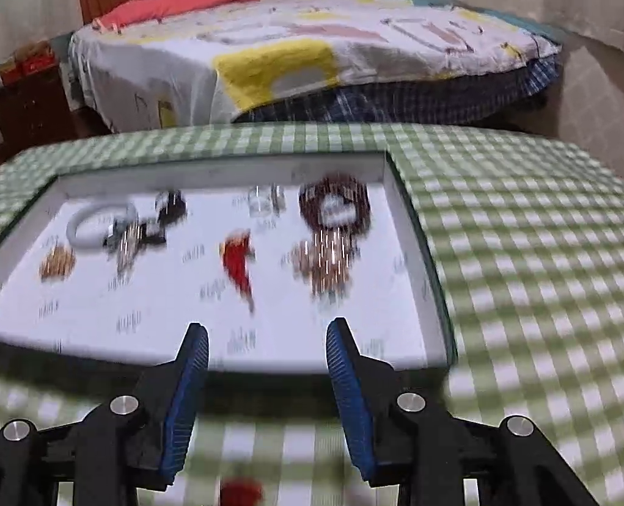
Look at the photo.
| the tray at pixel (140, 319) z-depth | 8.7 in. |
| point-to-point distance the tray at pixel (140, 319)–point (304, 267) | 4.5 in. |
| lens-to-point (135, 236) distance | 10.4 in. |
| camera range to point (219, 382) | 6.6 in. |
